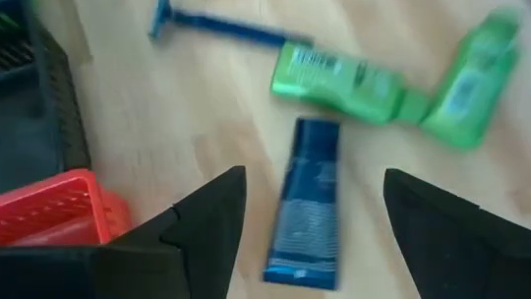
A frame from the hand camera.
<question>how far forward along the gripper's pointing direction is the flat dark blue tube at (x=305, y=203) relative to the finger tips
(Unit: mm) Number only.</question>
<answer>62</answer>
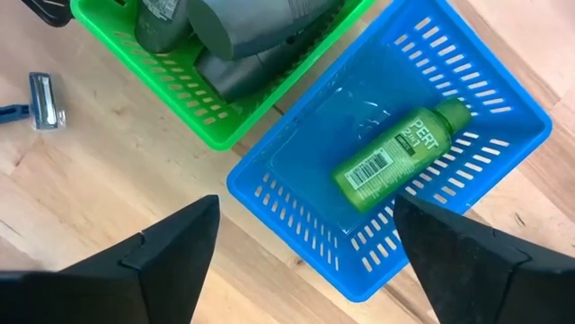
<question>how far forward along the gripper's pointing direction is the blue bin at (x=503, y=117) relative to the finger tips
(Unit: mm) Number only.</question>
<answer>75</answer>
